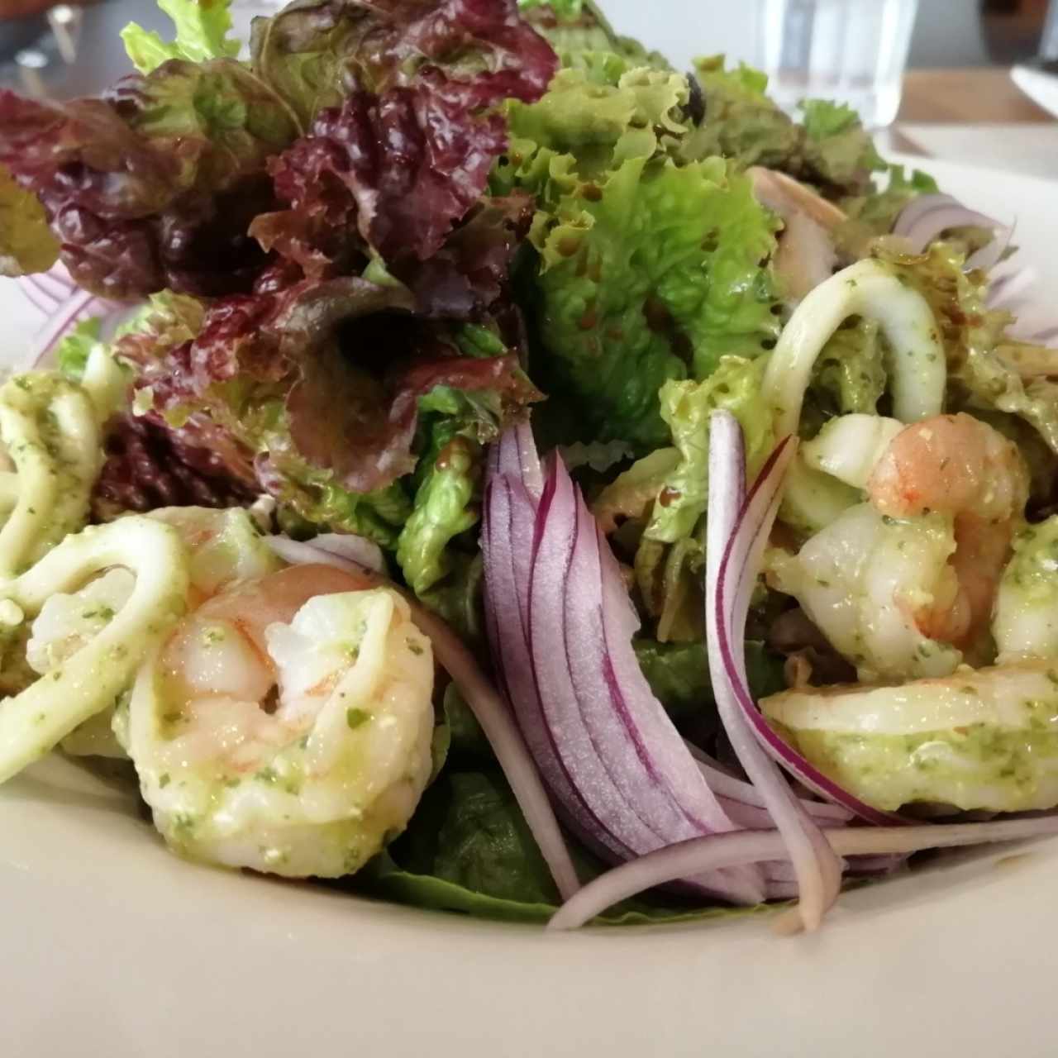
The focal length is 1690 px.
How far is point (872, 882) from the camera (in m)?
0.20
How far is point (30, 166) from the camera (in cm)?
19.4
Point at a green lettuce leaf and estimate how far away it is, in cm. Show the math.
Location: (492, 864)
Endpoints: (397, 841), (765, 907)
Size in the image = √((765 − 397)² + (907 − 841)²) = 374 px
Real size ≈ 4.6 cm
Depth = focal length × real size / size in the image = 1690 × 4.6 / 374 = 20.8 cm
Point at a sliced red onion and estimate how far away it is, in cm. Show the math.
Location: (727, 645)
Endpoints: (714, 416), (807, 928)
Size in the image = √((807 − 714)² + (928 − 416)²) = 520 px
Real size ≈ 6.3 cm
Depth = focal length × real size / size in the image = 1690 × 6.3 / 520 = 20.5 cm
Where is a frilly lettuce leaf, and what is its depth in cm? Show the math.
Location: (649, 289)
Endpoints: (583, 437), (722, 162)
Size in the image = √((722 − 583)² + (437 − 162)²) = 308 px
Real size ≈ 4.1 cm
Depth = focal length × real size / size in the image = 1690 × 4.1 / 308 = 22.5 cm
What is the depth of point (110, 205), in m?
0.20
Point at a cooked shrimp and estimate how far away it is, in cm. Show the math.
Location: (286, 725)
Endpoints: (173, 847), (402, 600)
Size in the image = √((402 − 173)² + (847 − 600)²) = 337 px
Real size ≈ 3.8 cm
Depth = focal length × real size / size in the image = 1690 × 3.8 / 337 = 19.1 cm
